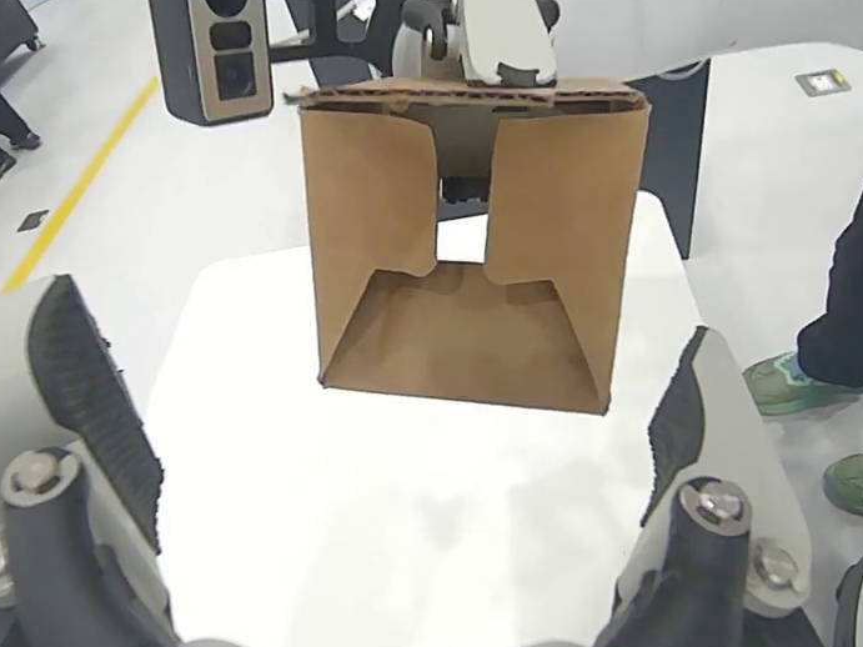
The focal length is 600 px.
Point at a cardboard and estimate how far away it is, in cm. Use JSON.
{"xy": [522, 325], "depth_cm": 15.8}
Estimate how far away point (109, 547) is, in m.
0.080
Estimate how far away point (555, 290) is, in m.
0.157
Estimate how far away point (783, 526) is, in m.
0.082
